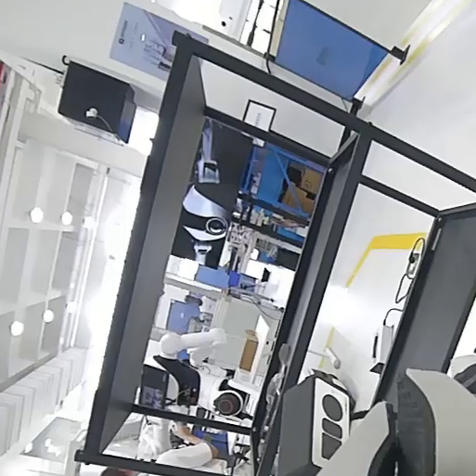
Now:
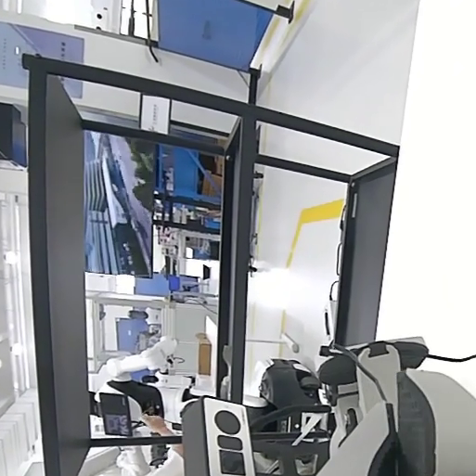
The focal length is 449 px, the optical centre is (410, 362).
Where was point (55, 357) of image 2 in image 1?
[131, 317]
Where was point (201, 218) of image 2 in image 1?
[275, 225]
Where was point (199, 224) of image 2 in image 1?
[272, 229]
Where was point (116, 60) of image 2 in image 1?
hidden
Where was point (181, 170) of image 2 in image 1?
[268, 177]
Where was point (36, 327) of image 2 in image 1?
[123, 284]
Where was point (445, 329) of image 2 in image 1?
out of view
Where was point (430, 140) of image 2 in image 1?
out of view
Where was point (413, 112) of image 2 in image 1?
out of view
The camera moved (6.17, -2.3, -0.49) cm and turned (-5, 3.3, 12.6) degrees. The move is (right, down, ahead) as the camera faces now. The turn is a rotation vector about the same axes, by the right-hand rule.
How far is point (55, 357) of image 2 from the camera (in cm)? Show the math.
In image 1: (131, 317)
Lens distortion: too large to triangulate
Depth ≈ 74.2 cm
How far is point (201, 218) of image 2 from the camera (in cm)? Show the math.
In image 1: (275, 225)
Lens distortion: small
Without the rotation = (275, 225) rotated by (5, -3.3, -12.6) degrees = (209, 216)
Parallax in x = 209 − 201 = 8 px, too small to triangulate
Depth ≈ 329.3 cm
